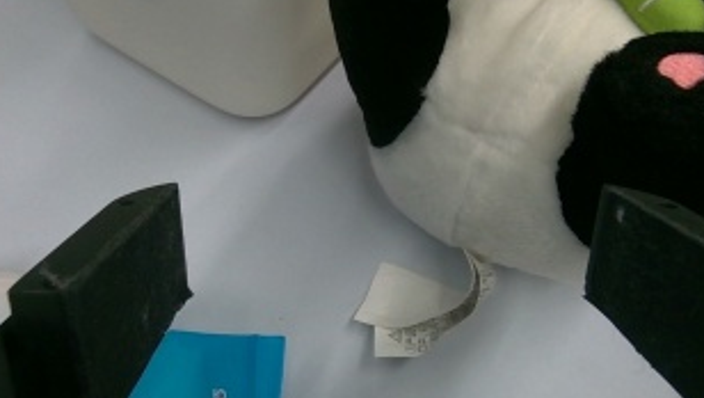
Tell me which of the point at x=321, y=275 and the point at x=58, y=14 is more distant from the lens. point at x=58, y=14
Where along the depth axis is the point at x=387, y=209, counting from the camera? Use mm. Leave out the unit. 255
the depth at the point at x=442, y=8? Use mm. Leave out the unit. 173
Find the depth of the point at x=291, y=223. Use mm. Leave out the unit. 252
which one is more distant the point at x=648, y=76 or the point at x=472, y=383 point at x=472, y=383
